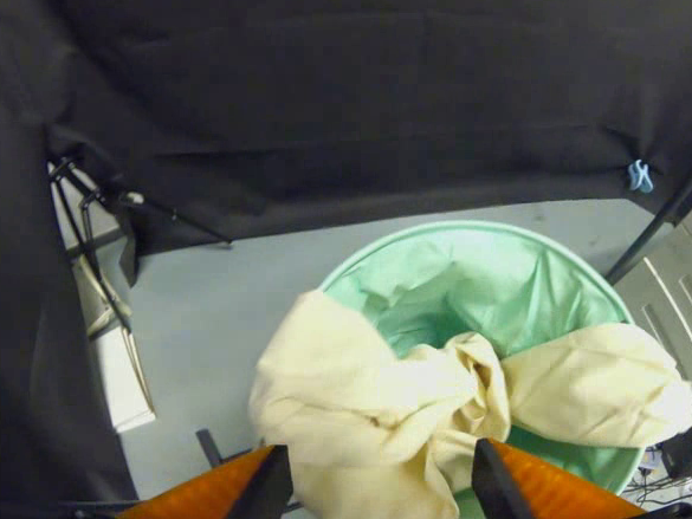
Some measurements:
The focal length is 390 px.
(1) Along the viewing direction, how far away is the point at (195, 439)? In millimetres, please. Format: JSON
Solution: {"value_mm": 656}
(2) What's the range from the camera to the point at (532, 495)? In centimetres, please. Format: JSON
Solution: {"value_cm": 9.1}
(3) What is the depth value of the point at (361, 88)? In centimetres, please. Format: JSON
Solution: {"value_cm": 60.8}
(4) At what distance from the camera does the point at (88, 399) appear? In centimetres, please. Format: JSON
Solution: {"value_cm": 60.2}
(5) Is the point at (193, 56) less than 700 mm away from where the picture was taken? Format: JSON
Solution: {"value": true}
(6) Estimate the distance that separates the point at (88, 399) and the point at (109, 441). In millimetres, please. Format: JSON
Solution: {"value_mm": 118}
